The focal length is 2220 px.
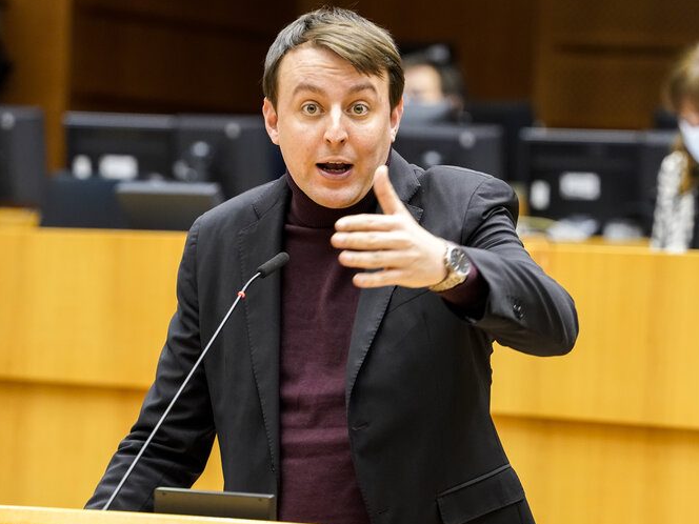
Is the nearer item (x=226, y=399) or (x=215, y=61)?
(x=226, y=399)

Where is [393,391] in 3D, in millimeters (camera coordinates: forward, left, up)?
(2963, -58, -174)

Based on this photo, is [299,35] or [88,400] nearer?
[299,35]

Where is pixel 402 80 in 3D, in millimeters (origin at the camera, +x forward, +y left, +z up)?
(3150, -75, 258)

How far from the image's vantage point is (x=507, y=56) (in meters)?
16.5

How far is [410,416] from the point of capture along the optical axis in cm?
298

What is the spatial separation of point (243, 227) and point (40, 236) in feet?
8.93

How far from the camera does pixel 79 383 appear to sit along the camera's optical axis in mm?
5799

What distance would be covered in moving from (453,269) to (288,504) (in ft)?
2.20

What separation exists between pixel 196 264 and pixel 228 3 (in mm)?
13221

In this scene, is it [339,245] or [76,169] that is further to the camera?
[76,169]

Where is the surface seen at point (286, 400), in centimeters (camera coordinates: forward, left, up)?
(307, 9, -19)

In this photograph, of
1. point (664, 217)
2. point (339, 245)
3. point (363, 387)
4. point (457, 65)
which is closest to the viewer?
point (339, 245)

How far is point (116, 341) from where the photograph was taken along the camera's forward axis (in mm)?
5743

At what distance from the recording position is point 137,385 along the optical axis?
569 cm

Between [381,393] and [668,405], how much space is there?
2195 millimetres

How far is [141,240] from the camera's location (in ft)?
18.9

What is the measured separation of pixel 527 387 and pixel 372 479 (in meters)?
2.35

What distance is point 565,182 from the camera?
28.8ft

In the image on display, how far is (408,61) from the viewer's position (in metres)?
9.97

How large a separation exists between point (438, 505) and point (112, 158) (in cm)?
634

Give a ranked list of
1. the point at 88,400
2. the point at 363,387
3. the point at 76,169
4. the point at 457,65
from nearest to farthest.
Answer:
the point at 363,387 < the point at 88,400 < the point at 76,169 < the point at 457,65

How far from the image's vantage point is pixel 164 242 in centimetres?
571
